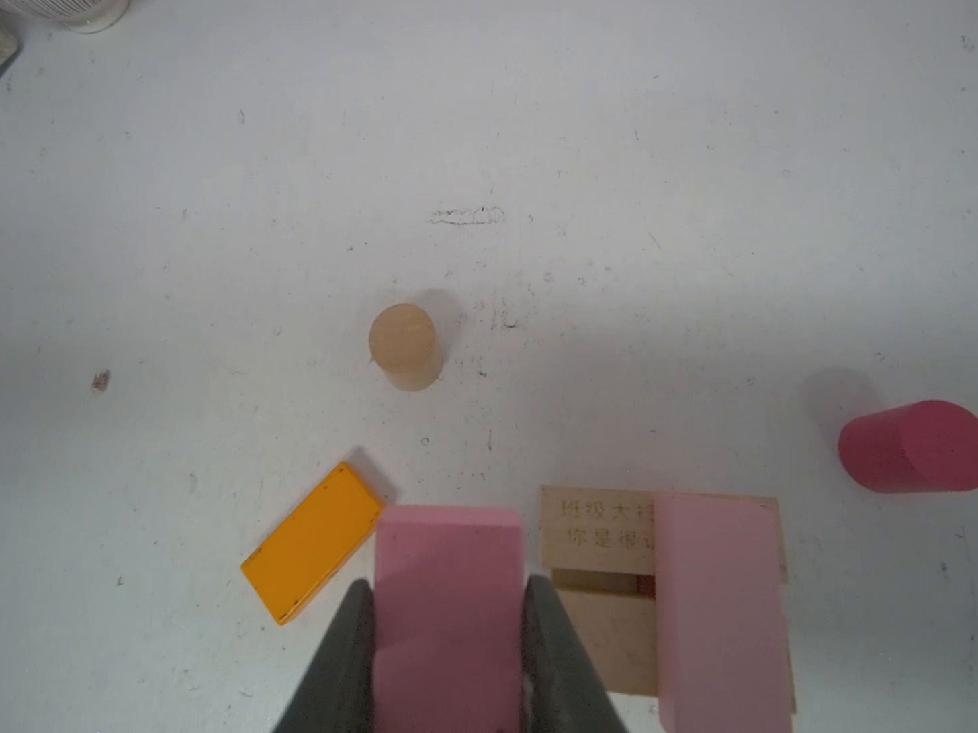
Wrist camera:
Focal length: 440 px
### Estimate depth: the red cylinder at (915,446).
A. 15.5 centimetres
B. 7.5 centimetres
A

### Not the length, the width: how wide is the orange block?
A. 5.7 centimetres
B. 11.0 centimetres
C. 1.5 centimetres
D. 2.9 centimetres
D

### Given the tan cylinder at (405,346) and the tower, return the one farther from the camera.
A. the tower
B. the tan cylinder
B

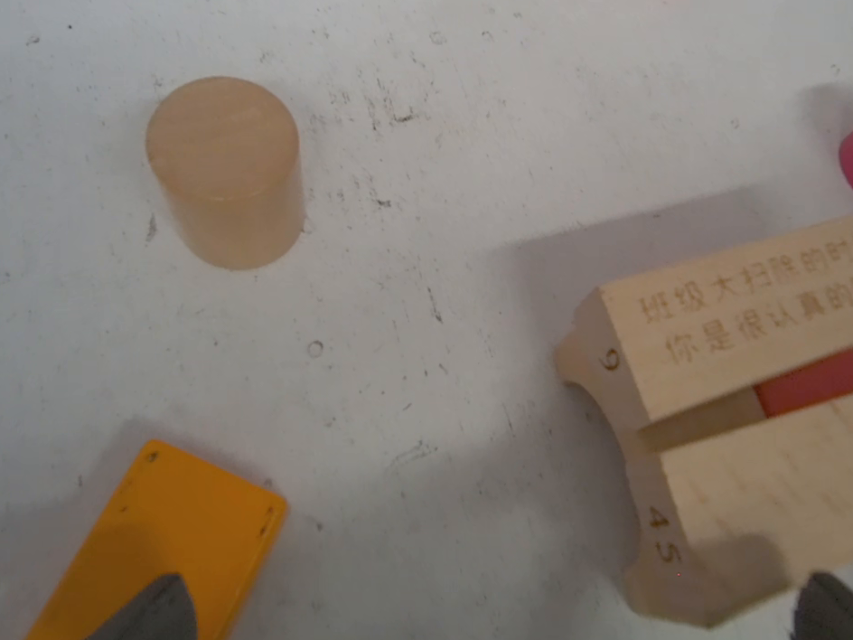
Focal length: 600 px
### Estimate depth: the tan cylinder.
A. 6.3 centimetres
B. 12.0 centimetres
B

### Not the length, the width: how wide is the tan cylinder?
A. 5.3 centimetres
B. 2.8 centimetres
B

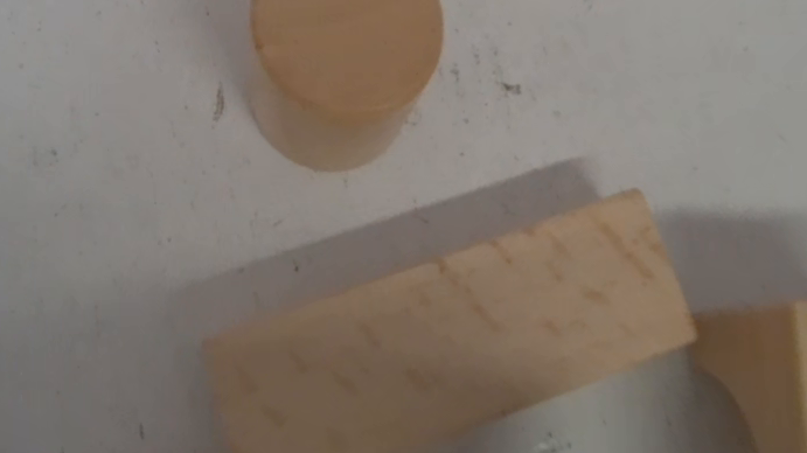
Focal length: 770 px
### Estimate depth: the tan cylinder.
A. 8.3 centimetres
B. 11.7 centimetres
C. 16.5 centimetres
B

